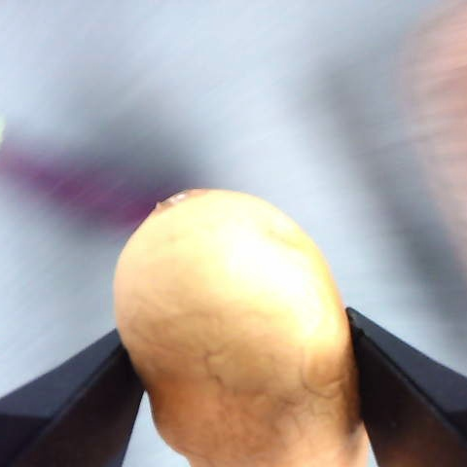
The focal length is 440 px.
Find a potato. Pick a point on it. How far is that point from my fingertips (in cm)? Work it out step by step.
Where the fingertips would meet: at (247, 323), depth ≈ 13.3 cm
Potato: at (231, 315), depth ≈ 8.9 cm
Ahead = object depth - fingertip depth = 8.9 - 13.3 = -4.4 cm
Right of the fingertips ≈ -0.3 cm
Down from the fingertips ≈ -1.0 cm
Straight-line distance = √(ahead² + right² + down²) = √((-4.4)² + (-0.3)² + (-1.0)²) = 4.5 cm
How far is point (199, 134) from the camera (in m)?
0.378
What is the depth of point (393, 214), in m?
0.388
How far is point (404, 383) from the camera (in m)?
0.091
